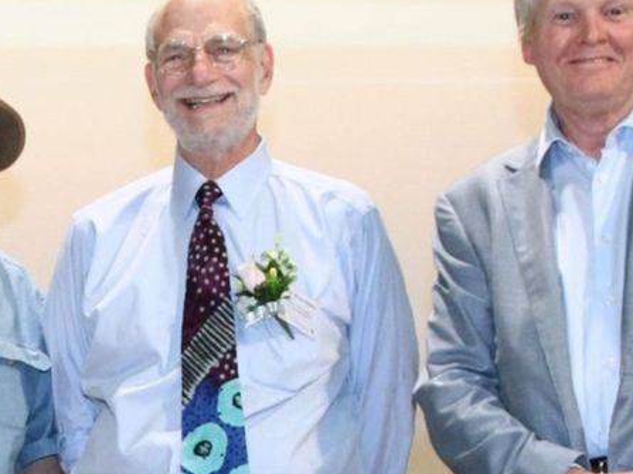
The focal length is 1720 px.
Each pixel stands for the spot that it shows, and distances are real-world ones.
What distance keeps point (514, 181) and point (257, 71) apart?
0.59 m

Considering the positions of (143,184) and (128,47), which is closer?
(143,184)

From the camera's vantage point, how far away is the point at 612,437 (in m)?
3.06

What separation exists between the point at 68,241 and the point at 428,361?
819 millimetres

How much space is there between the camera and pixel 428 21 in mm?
4771

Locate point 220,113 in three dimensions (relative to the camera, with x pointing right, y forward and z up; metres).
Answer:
(-0.19, 3.46, 0.25)

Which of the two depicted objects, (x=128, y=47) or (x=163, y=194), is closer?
(x=163, y=194)

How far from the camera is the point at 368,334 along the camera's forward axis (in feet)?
11.5

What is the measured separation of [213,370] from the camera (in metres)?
3.34

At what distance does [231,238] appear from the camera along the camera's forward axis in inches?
137

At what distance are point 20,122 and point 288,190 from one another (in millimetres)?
604

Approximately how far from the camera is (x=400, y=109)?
4.72 meters

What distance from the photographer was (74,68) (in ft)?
15.4

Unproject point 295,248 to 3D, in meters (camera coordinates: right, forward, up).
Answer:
(-0.04, 3.47, -0.02)

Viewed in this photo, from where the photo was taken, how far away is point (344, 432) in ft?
11.1

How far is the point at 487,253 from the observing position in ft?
10.8

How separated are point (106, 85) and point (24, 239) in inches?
18.8

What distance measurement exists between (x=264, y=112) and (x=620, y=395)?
1.90 metres

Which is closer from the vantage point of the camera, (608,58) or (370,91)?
(608,58)

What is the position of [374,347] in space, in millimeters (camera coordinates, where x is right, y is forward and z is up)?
(118, 3485, -224)

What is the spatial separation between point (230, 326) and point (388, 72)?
1.53m
